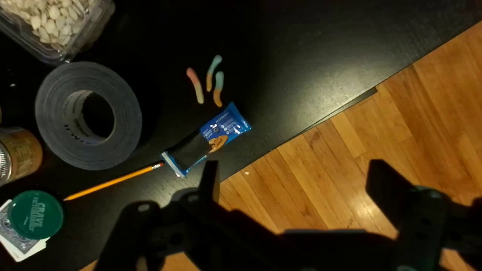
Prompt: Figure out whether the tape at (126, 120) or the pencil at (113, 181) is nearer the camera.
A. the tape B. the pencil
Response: A. the tape

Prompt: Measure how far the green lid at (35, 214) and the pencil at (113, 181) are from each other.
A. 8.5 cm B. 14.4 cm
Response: B. 14.4 cm

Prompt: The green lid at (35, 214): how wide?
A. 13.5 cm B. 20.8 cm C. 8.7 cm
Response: C. 8.7 cm

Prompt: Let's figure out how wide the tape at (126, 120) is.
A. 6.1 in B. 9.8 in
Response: A. 6.1 in

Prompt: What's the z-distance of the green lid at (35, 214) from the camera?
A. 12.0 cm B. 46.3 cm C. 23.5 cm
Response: B. 46.3 cm

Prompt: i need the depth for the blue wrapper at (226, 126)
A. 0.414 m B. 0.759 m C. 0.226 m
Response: A. 0.414 m

